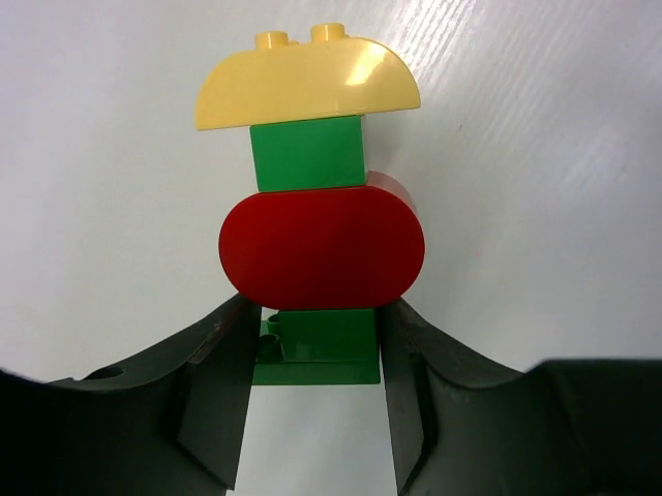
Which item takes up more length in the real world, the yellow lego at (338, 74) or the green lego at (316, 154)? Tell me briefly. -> The yellow lego, by longest dimension.
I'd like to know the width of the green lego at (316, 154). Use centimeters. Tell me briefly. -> Close to 1.8 cm.
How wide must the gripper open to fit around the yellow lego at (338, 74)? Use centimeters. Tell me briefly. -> Around 1.8 cm across.
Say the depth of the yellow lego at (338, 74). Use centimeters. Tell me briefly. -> Roughly 10.3 cm.
